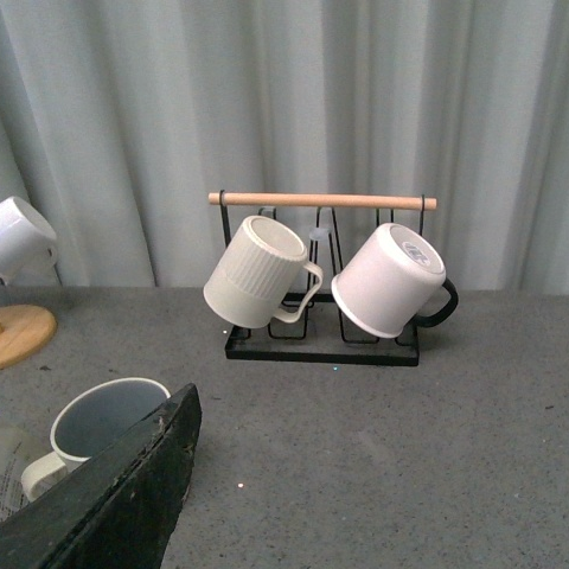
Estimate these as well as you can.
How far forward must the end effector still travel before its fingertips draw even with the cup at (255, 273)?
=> around 338 millimetres
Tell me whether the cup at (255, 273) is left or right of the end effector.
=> left
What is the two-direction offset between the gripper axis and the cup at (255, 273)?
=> left: 100 millimetres, then down: 150 millimetres
